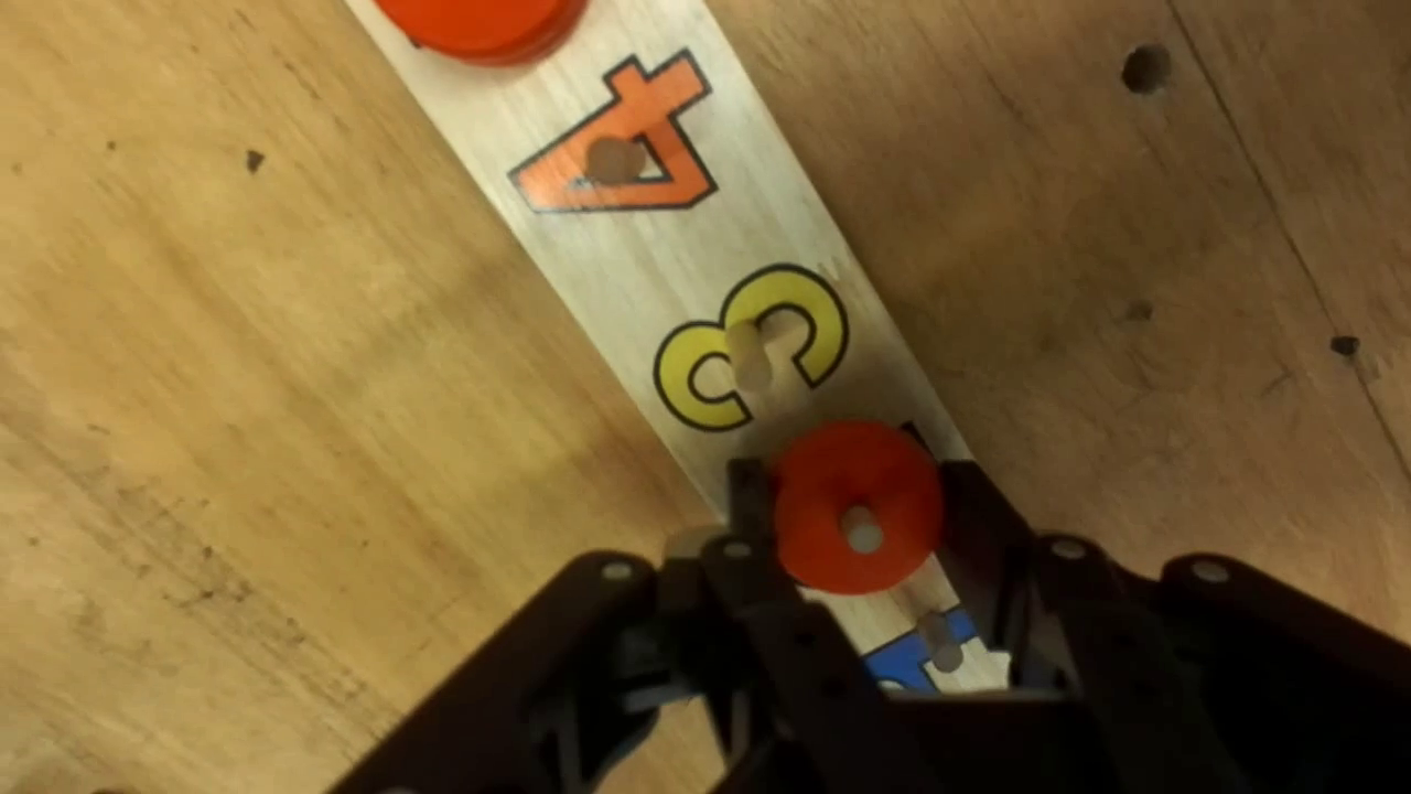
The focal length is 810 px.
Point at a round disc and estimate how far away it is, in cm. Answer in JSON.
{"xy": [820, 491], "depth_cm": 16.1}
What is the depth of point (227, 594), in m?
0.194
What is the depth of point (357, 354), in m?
0.176
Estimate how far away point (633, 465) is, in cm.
18.5
